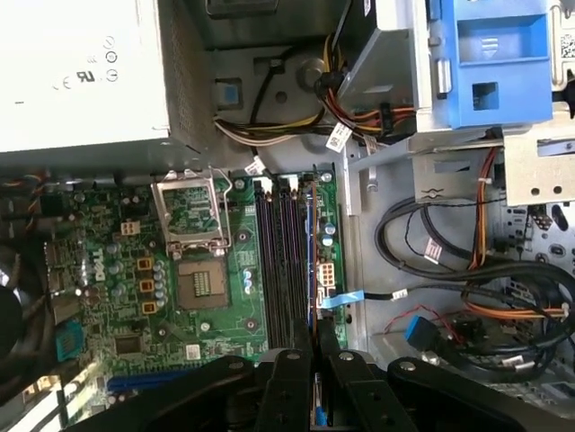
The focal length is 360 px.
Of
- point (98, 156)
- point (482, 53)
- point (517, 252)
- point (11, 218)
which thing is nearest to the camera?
point (482, 53)

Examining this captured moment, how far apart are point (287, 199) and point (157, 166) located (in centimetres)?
10.2

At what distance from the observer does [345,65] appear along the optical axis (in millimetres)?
223

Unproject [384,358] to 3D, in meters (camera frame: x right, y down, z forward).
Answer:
(0.075, 0.107, 0.272)

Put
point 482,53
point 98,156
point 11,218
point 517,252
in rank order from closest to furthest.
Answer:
point 482,53 → point 98,156 → point 11,218 → point 517,252

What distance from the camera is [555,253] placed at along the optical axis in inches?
10.15

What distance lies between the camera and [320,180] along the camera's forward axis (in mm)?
296

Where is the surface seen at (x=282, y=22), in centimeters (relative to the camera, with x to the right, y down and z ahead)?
(-0.4, -14.3, 25.5)

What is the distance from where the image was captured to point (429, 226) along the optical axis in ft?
0.930

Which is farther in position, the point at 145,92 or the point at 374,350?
the point at 374,350

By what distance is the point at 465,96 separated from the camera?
0.464 feet

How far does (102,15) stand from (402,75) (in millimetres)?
159

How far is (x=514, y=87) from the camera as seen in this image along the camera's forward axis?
142 millimetres

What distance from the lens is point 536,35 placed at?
0.474ft

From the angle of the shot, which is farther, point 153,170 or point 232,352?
point 232,352

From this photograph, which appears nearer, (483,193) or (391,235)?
(483,193)

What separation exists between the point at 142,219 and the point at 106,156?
11.6 cm

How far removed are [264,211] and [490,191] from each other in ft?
0.558

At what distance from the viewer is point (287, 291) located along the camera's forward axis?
0.295 m

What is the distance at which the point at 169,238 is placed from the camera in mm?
286

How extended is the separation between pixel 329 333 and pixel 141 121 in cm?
11.8

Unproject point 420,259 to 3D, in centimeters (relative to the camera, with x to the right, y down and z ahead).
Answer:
(11.6, 3.5, 31.3)

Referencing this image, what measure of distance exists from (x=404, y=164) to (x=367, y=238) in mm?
73
